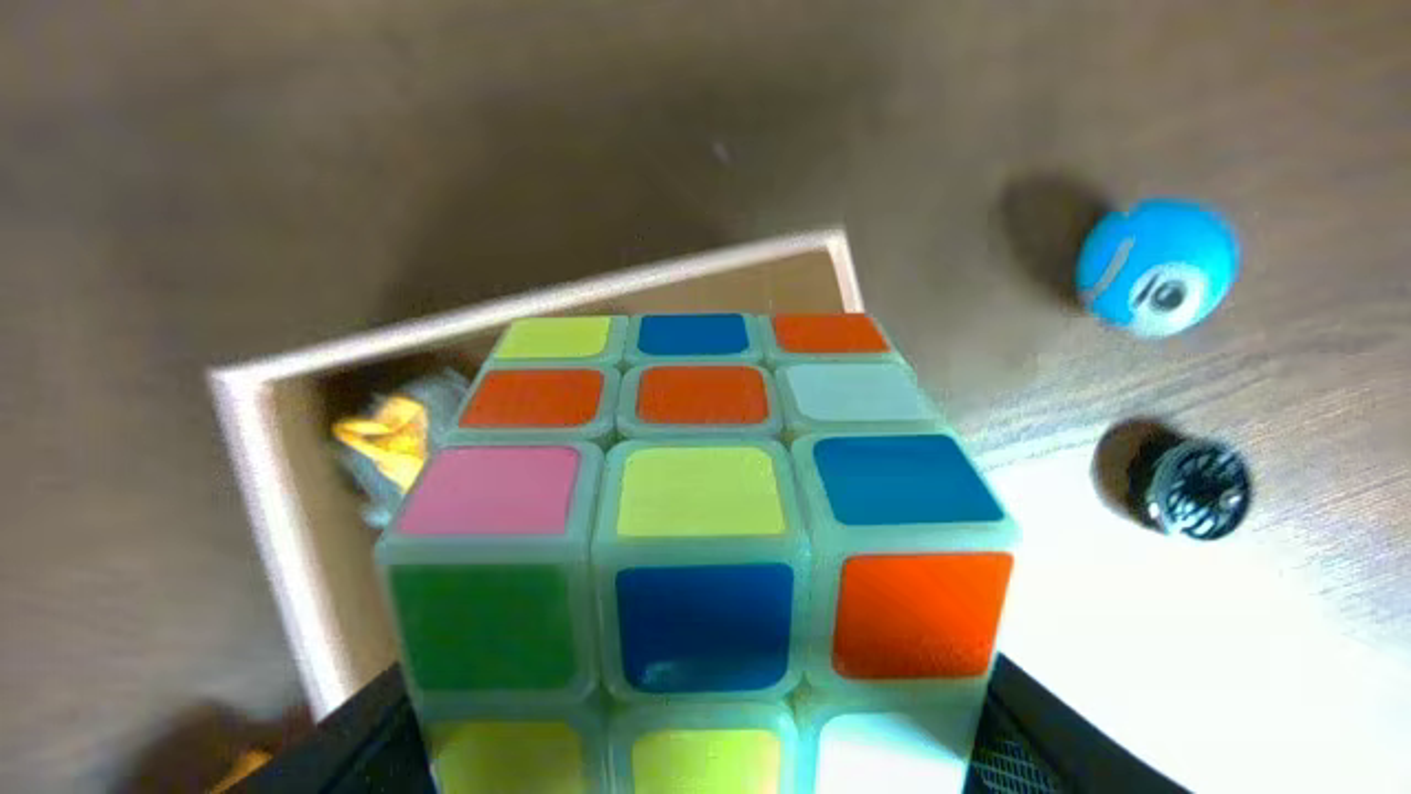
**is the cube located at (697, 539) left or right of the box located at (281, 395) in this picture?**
right

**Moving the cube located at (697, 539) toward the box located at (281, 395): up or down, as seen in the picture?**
up

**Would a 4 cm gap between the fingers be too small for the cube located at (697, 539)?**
no

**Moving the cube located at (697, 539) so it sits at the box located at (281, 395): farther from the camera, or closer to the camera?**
farther

